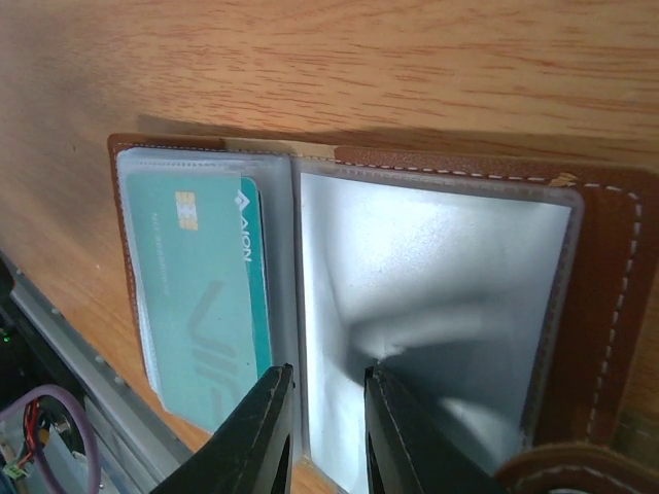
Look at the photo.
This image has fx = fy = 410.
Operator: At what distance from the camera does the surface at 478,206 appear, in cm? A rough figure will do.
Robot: 7 cm
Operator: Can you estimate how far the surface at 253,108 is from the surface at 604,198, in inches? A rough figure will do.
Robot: 3 in
